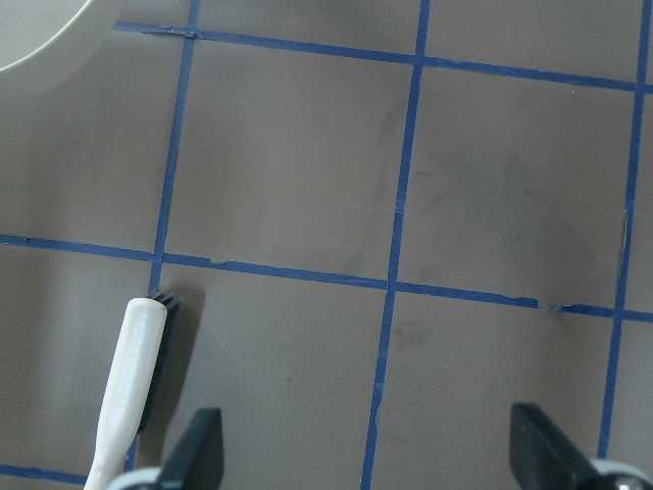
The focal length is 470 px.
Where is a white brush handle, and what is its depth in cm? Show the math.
Position in the image: (139, 339)
Edges: (105, 391), (145, 401)
Size in pixels = √((145 - 105)² + (401 - 391)²) = 41 px
Physical size ≈ 3.8 cm
Distance = focal length · physical size / size in pixels = 470 · 3.8 / 41 = 43.6 cm
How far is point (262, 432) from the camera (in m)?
0.487
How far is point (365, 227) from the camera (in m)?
0.491
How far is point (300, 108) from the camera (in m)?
0.492
